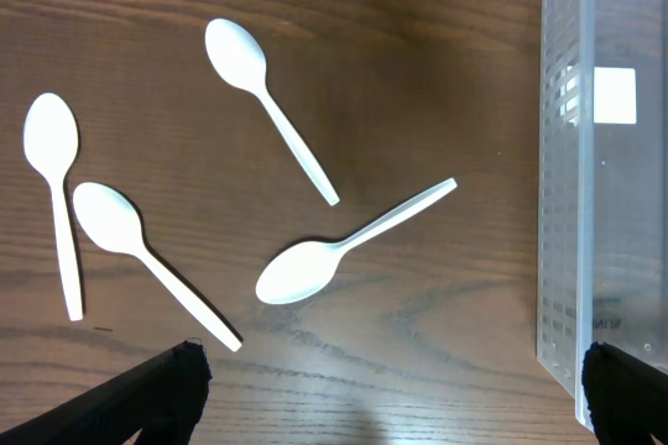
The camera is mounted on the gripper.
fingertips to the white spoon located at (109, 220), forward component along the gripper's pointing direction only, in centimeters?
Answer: 19.4 centimeters in the pointing direction.
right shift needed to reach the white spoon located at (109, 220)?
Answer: No
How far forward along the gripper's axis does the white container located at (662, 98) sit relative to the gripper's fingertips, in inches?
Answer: I'd say 10.4 inches.
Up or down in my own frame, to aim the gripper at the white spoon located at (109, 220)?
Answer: It's down.
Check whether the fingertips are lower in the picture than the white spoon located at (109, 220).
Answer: Yes.
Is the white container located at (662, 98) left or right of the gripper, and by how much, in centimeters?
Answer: Maybe 21.9 centimeters right.
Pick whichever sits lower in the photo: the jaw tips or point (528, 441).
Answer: In the photo, point (528, 441) appears lower than the jaw tips.
